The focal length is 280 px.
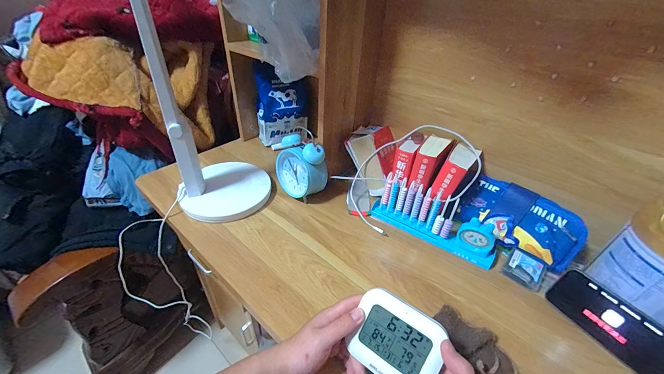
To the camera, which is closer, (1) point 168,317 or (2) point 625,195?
(2) point 625,195

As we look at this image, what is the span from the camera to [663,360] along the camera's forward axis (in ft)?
1.20

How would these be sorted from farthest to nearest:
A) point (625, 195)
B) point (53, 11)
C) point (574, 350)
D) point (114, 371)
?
point (114, 371) → point (53, 11) → point (625, 195) → point (574, 350)

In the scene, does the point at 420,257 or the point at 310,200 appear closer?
the point at 420,257

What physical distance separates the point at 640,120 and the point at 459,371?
438mm

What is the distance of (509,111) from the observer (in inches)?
19.99

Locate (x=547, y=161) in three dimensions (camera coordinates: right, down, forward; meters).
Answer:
(0.388, -0.046, 0.504)

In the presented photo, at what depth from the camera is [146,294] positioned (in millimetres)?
915

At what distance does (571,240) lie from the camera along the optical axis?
463 mm

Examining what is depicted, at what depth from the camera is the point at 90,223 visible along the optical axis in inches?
29.04

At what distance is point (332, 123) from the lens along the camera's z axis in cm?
60.7

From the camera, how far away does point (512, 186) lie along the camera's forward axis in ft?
1.77

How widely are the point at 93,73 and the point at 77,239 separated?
0.41m

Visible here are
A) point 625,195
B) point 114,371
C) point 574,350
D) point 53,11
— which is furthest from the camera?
point 114,371

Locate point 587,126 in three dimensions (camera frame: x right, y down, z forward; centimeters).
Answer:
(40.4, -9.5, 44.3)

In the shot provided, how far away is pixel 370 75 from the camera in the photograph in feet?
2.07

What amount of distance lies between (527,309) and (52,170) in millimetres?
1078

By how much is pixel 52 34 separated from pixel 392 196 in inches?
32.57

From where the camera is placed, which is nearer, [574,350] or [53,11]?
[574,350]

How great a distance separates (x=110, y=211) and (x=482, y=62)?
956 mm

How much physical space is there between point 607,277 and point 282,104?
0.74m

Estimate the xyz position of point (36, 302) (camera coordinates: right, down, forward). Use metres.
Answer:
(-0.669, 0.261, 0.634)

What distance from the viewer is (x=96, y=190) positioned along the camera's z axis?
739 millimetres
